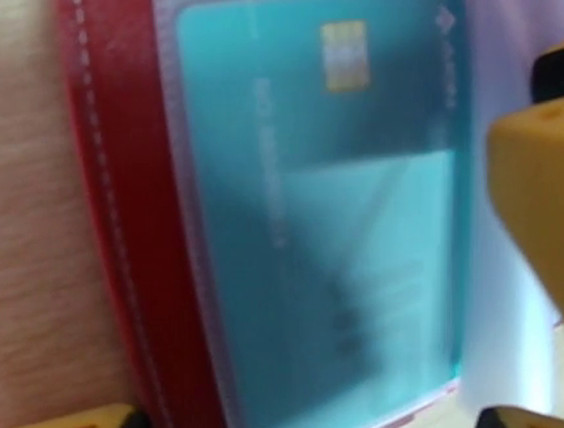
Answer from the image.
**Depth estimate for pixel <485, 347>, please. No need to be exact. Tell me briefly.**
Close to 5 inches.

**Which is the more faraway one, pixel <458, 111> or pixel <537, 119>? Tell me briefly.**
Probably pixel <458, 111>.

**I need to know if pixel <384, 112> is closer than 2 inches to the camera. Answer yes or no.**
no

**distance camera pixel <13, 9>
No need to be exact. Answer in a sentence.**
I'd say 3 inches.

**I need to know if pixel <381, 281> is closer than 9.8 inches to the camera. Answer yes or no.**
yes

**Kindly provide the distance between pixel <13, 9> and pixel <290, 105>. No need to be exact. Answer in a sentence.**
They're about 2 inches apart.

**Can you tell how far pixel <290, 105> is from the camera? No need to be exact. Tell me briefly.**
Around 3 inches.

